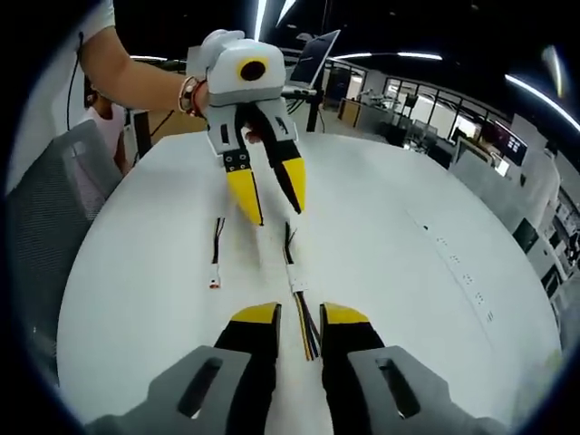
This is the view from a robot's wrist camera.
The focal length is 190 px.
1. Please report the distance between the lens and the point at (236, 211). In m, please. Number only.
0.256
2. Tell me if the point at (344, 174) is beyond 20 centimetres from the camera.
yes
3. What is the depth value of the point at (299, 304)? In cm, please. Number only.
16.6
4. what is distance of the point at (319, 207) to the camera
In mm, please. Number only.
291
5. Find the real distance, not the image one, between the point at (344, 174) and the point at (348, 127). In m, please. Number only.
4.693
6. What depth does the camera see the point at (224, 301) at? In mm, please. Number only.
159
